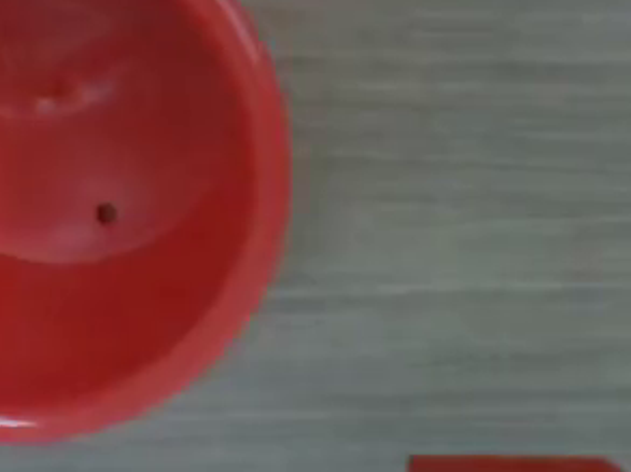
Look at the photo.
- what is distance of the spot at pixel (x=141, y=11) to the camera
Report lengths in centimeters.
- 26.4 centimeters
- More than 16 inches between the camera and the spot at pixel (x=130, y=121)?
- Nope
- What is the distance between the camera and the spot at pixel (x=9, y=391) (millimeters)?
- 221 millimeters
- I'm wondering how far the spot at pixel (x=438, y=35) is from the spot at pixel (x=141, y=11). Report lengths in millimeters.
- 62 millimeters
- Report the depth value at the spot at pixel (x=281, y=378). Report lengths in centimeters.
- 29.9 centimeters
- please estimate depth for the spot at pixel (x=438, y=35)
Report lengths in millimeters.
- 275 millimeters
